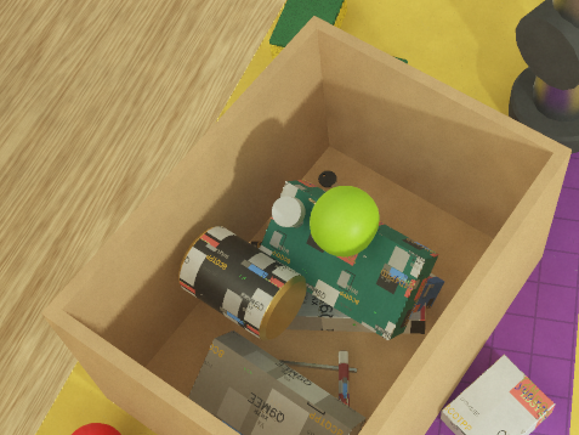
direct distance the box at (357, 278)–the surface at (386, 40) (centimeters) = 42.0
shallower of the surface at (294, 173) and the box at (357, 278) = box at (357, 278)
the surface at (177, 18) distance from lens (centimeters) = 248.9
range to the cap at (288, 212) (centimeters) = 95.7
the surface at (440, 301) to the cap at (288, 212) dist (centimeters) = 22.2
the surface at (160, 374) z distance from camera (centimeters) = 105.8
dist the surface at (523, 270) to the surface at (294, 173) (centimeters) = 29.0
